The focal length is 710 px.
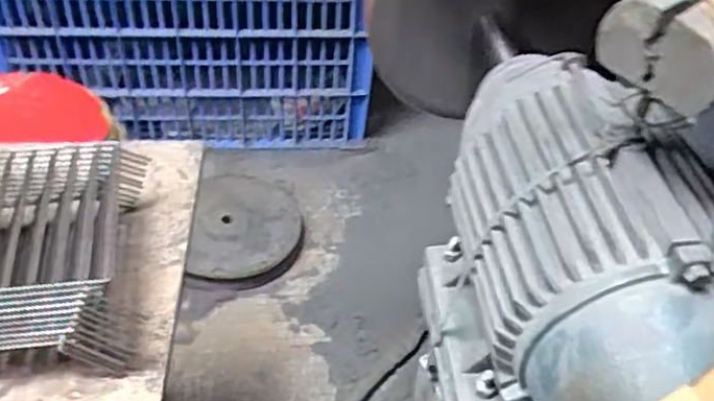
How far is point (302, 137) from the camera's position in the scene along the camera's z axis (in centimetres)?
171.8

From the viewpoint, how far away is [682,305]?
451 millimetres

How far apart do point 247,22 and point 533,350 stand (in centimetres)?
116.6

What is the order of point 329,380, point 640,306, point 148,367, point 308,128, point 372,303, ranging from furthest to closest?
point 308,128
point 372,303
point 329,380
point 148,367
point 640,306

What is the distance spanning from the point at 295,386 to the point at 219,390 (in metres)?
0.129

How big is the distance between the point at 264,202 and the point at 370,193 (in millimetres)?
240

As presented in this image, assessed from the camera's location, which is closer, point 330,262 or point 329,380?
point 329,380

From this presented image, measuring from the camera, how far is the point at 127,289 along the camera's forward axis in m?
0.677

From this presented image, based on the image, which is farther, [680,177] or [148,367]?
[148,367]

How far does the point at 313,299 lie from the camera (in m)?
1.345

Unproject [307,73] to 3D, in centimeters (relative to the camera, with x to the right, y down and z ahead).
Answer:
(-11.0, -28.0, 159.9)

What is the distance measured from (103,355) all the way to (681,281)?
17.56 inches

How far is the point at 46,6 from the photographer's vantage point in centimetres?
140.9

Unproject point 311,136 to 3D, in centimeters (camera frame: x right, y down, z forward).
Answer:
(-10.9, -15.3, 172.0)

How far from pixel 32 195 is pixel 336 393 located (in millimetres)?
652

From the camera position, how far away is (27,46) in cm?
145.1

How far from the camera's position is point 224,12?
147.7cm

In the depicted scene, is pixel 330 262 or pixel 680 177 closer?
pixel 680 177

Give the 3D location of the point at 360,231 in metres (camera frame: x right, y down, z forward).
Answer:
(0.008, 0.066, 1.508)

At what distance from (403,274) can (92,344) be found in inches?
33.21

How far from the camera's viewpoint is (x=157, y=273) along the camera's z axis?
2.280 ft

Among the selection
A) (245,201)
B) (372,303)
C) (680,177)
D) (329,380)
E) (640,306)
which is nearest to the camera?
(640,306)

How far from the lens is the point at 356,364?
1236mm
